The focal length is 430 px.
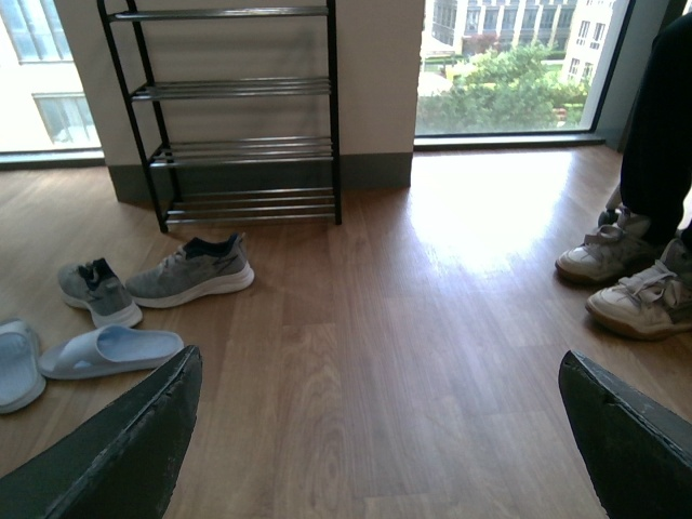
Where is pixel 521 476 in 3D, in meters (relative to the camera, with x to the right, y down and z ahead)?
(0.246, 0.298, 0.600)

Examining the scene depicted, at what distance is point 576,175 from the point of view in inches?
60.50

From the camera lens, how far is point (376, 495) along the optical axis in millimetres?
583

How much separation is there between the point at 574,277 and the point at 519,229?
0.252 metres

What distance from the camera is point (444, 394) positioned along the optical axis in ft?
2.359

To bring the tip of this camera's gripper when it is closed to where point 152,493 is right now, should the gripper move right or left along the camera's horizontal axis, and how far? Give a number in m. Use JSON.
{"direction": "left", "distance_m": 0.044}

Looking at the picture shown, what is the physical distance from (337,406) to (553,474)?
328mm

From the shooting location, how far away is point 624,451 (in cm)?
7.8

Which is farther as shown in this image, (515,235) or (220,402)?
(515,235)

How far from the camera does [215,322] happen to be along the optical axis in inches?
34.12

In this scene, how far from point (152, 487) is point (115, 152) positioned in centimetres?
140.0

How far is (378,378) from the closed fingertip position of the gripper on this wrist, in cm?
67.3

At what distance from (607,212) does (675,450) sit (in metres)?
1.188

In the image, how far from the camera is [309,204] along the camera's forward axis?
131.7cm

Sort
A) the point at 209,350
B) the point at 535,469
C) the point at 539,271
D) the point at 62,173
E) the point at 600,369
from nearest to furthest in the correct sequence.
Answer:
the point at 600,369 < the point at 535,469 < the point at 209,350 < the point at 539,271 < the point at 62,173

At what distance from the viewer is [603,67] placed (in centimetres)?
169.5

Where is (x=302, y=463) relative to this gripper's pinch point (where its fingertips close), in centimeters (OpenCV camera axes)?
(-7.2, 26.5, 52.0)

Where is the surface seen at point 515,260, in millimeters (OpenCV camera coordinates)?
(419, -11, 1067)

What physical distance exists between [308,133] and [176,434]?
1.268m

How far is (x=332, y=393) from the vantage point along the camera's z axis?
0.724 metres

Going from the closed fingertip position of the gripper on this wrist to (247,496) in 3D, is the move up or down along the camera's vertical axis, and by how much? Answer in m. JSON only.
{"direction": "down", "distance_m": 0.294}

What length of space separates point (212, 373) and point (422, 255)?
580mm

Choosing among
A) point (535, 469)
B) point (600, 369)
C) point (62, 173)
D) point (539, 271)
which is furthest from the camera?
point (62, 173)

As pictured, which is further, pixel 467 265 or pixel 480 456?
pixel 467 265

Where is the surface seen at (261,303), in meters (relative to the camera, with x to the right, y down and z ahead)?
(-0.182, 0.083, 0.921)

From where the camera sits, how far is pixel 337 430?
0.663 meters

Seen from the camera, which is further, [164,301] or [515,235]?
[515,235]
